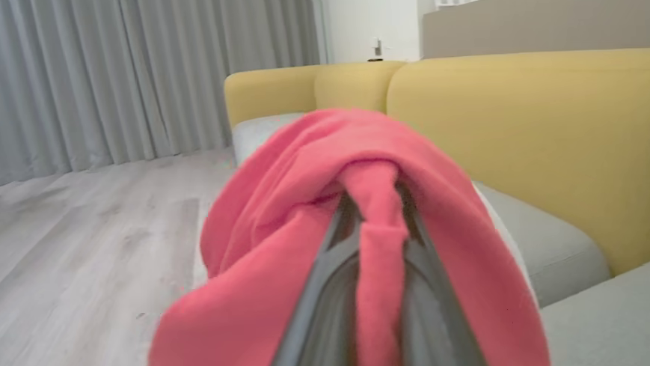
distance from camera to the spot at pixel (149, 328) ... 114.0 cm
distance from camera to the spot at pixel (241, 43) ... 330.8 cm
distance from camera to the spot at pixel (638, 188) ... 59.2 cm
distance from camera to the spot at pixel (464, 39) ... 142.8 cm
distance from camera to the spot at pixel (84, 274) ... 150.7 cm
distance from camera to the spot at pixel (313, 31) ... 345.1 cm
